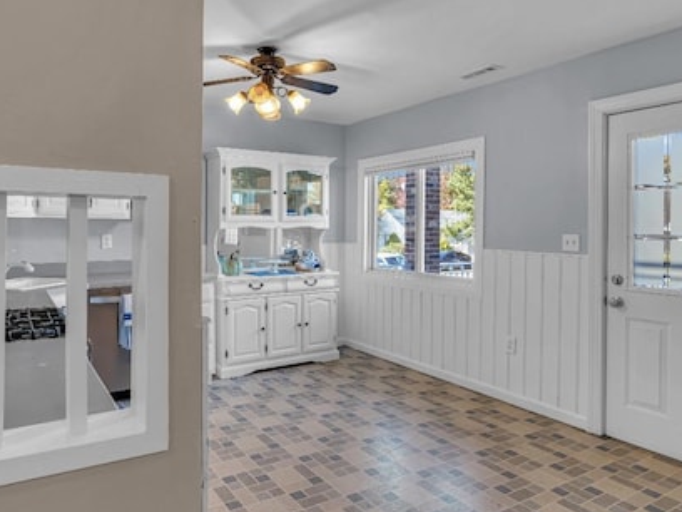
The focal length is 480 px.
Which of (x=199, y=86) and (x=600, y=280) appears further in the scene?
(x=600, y=280)

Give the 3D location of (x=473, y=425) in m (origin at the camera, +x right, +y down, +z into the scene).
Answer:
(0.84, 1.10, 3.30)

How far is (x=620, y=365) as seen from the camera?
10.5 feet

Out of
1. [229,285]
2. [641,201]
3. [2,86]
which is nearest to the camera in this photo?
[2,86]

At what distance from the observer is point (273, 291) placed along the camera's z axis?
173 inches

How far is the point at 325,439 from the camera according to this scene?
9.79 ft

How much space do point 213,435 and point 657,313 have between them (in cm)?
271

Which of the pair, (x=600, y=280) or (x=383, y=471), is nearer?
(x=383, y=471)

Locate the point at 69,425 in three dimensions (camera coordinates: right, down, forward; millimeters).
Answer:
(-490, 306, 827)

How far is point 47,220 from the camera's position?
146 inches

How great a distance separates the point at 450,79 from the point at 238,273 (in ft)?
7.80

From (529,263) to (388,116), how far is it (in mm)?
1995

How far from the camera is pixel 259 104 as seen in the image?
2.84 meters

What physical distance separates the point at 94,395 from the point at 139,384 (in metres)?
0.30

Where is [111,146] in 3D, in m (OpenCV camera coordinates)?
(-0.42, -0.20, 0.84)

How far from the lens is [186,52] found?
90 cm

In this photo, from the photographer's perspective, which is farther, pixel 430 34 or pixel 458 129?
pixel 458 129

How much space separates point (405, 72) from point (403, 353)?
249 centimetres

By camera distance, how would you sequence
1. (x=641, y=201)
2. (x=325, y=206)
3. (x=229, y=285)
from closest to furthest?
(x=641, y=201) → (x=229, y=285) → (x=325, y=206)

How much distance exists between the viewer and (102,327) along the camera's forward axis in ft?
10.4

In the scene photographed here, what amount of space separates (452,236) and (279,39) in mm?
2296

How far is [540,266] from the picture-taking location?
357 cm

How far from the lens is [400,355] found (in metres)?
4.67
